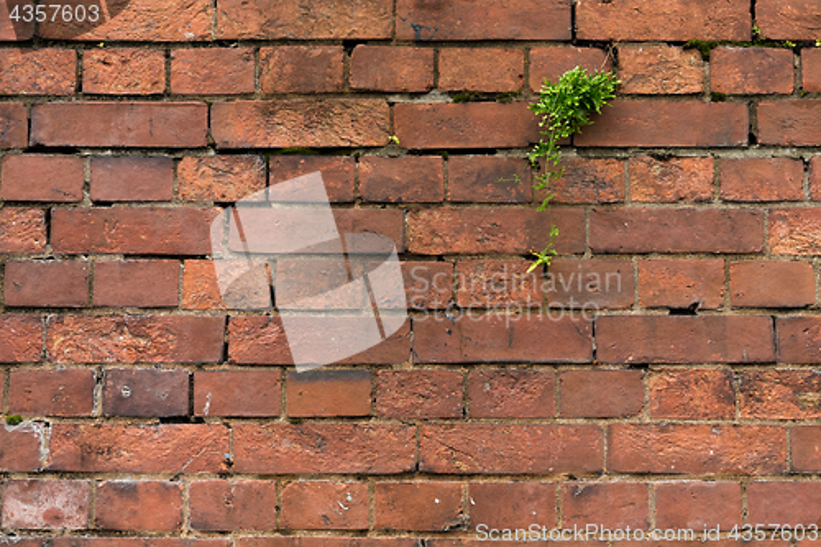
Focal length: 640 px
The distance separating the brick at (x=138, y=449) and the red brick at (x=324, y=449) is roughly 232 mm.
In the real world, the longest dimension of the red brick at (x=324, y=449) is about 225 mm.
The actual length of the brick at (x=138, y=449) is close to 222 mm.
